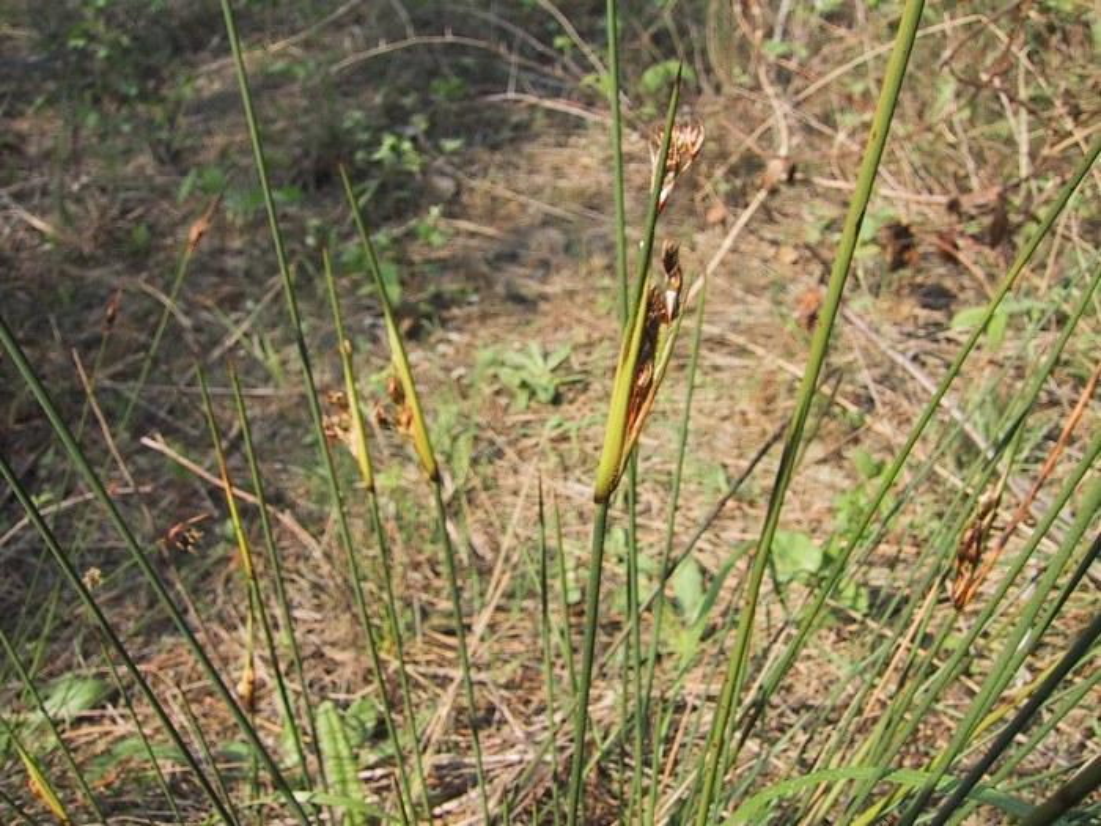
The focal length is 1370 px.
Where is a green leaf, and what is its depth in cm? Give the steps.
Position in the image: (861, 773)
Edges: (738, 807), (1021, 801)
Apparent size = sqrt((1021 - 738)^2 + (807 - 801)^2) = 283 px
Physical size ≈ 8.1 cm
Depth = focal length * physical size / apparent size = 1370 * 8.1 / 283 = 39.2 cm
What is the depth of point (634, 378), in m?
0.294
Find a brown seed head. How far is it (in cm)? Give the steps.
Position in the image: (677, 156)
Edges: (658, 208), (692, 123)
Apparent size = sqrt((692 - 658)^2 + (208 - 123)^2) = 92 px
Physical size ≈ 2.1 cm
Depth = focal length * physical size / apparent size = 1370 * 2.1 / 92 = 31.3 cm
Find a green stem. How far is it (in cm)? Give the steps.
Position in the image: (461, 642)
Edges: (436, 482), (486, 822)
Apparent size = sqrt((486 - 436)^2 + (822 - 482)^2) = 344 px
Physical size ≈ 11.3 cm
Depth = focal length * physical size / apparent size = 1370 * 11.3 / 344 = 45.0 cm
